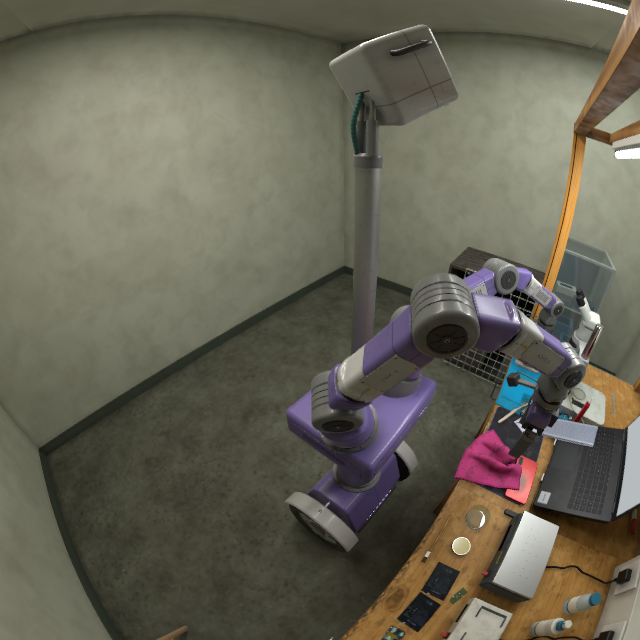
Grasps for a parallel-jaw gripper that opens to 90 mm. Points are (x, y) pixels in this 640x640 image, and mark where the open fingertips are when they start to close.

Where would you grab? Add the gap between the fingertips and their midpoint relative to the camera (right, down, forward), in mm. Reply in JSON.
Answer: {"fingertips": [[453, 535], [468, 557]], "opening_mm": 72, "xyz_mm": [337, 542, 528]}

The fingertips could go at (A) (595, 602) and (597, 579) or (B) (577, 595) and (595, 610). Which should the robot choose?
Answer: B

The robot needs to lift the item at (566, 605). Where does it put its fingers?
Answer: [[578, 613], [596, 589]]

